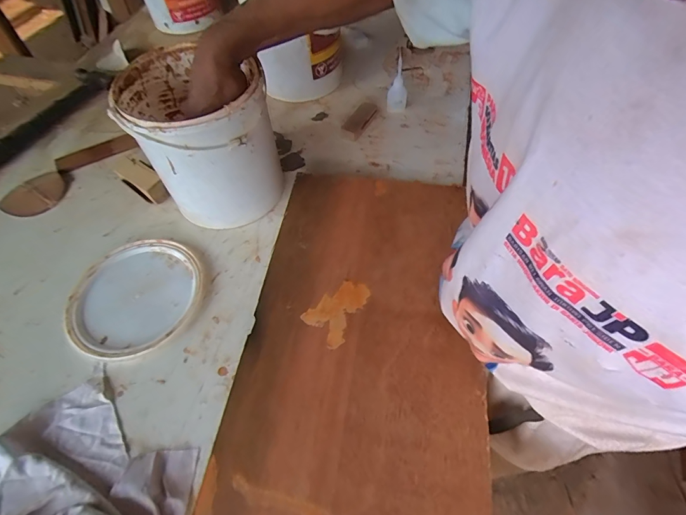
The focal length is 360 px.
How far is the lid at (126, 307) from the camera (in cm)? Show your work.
Opposite edges: (67, 300), (201, 300)
True size ≈ 18.2 cm
Size in the image = 201 - 67 = 134 px
Depth = focal length · true size / size in the image = 360 · 18.2 / 134 = 48.9 cm
